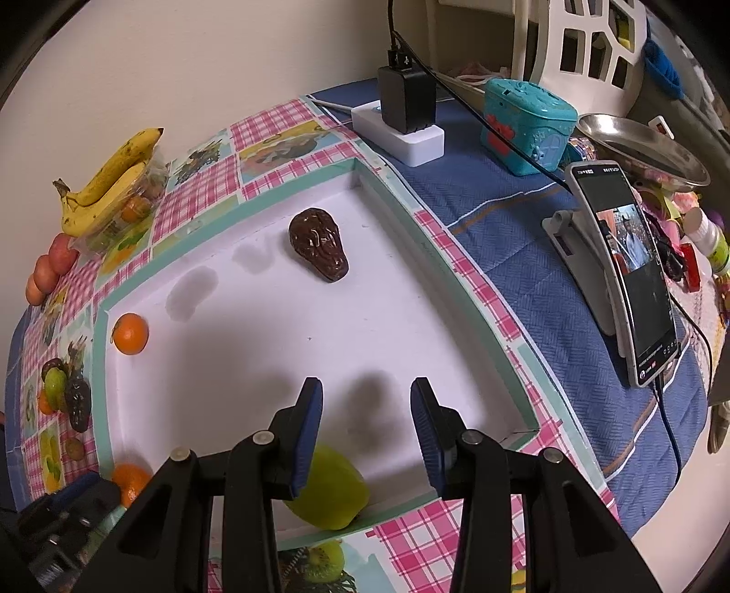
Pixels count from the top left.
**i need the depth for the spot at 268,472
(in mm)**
The spot at 268,472 sits about 69mm away.

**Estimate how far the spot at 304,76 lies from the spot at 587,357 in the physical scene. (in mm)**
About 547mm apart.

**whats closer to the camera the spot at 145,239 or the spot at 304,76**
The spot at 145,239, it seems.

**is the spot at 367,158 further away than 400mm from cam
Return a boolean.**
false

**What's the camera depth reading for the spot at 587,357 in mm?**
Its depth is about 140mm.

